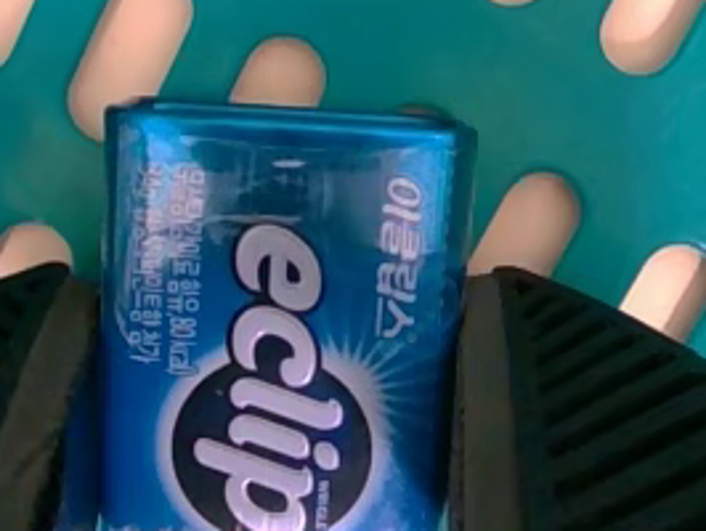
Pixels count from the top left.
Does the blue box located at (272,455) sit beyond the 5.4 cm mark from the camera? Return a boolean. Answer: True
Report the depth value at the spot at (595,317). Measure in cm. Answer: Close to 11.4 cm.
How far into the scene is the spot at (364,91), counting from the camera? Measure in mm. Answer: 122 mm.
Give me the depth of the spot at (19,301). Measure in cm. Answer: Looks like 11.5 cm.
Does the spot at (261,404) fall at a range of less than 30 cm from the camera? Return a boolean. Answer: True
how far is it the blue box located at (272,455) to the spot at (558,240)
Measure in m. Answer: About 0.045 m, straight-line.
